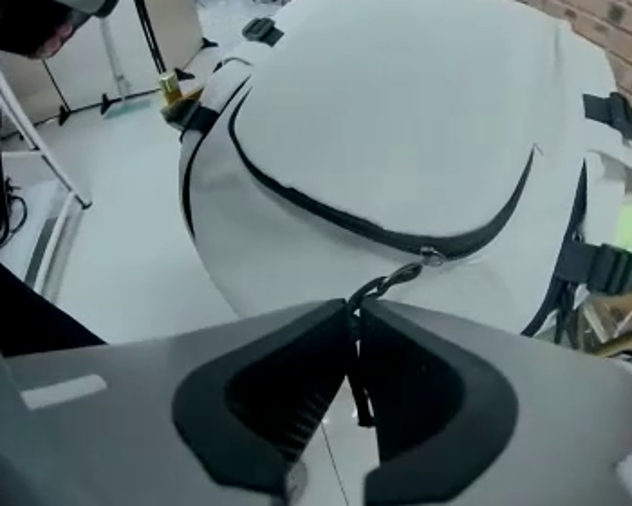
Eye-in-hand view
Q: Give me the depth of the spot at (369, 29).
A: Approximately 18.4 cm
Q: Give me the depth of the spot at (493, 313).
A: Approximately 16.0 cm
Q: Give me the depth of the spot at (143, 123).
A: Approximately 141.0 cm
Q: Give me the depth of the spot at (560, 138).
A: Approximately 12.6 cm
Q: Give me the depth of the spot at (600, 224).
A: Approximately 12.3 cm
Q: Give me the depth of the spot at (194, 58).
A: Approximately 183.2 cm
